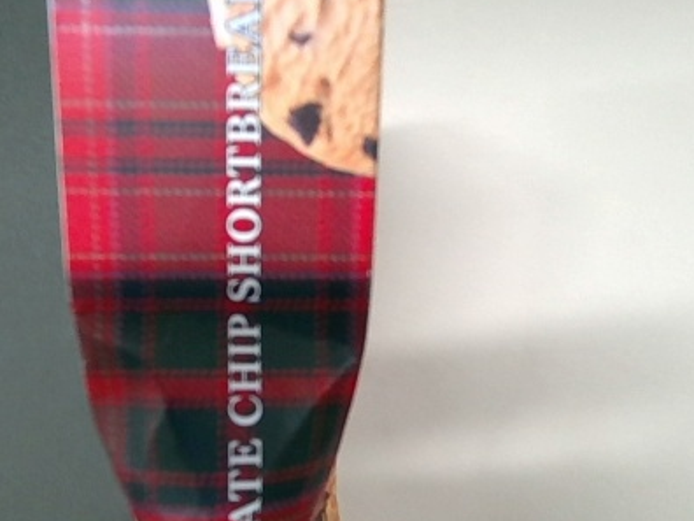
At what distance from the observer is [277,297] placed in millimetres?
79

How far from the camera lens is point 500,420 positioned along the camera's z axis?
0.22 meters

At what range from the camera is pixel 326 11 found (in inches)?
2.95

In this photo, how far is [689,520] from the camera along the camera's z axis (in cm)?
21.5

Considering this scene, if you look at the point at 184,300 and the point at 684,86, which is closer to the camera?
the point at 184,300

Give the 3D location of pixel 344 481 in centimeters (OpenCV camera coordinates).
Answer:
(-0.1, 7.3, 22.2)

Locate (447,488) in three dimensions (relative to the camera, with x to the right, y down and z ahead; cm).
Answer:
(3.2, 7.4, 22.0)

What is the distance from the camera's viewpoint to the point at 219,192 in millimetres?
77

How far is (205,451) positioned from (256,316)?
0.69 inches

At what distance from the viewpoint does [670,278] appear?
21.7 centimetres

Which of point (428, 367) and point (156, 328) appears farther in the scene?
point (428, 367)

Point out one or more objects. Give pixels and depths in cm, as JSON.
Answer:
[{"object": "cream-white tray", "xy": [609, 323], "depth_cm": 21.8}, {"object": "red cookie box", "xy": [216, 286], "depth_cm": 7.8}]

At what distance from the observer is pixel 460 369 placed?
0.724 feet

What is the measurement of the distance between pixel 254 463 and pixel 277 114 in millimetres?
41

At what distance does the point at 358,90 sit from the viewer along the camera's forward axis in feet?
0.25

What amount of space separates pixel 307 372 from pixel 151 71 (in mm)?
38

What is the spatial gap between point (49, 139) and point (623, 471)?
0.727 feet
